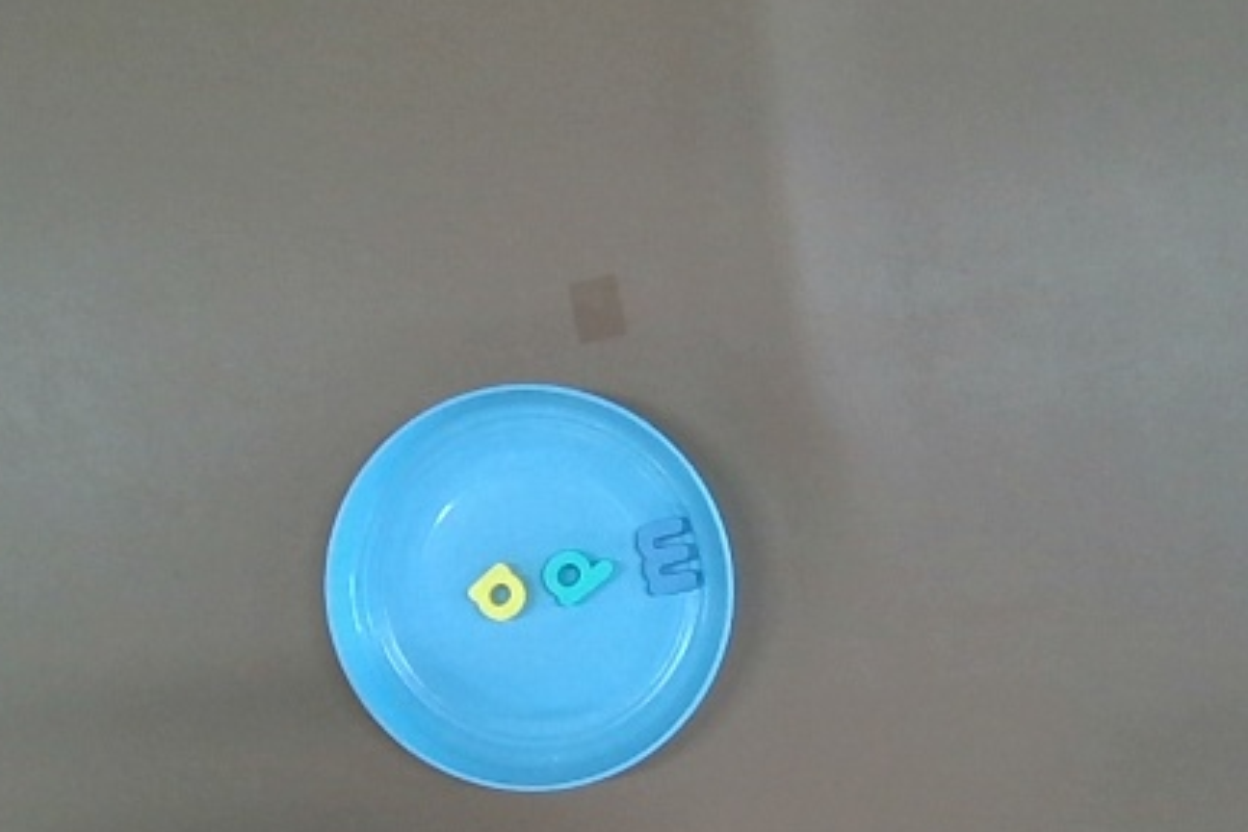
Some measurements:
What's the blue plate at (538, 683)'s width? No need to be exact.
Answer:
Best guess: 20 centimeters.
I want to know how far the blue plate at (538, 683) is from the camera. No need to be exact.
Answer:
I'd estimate 56 centimeters.
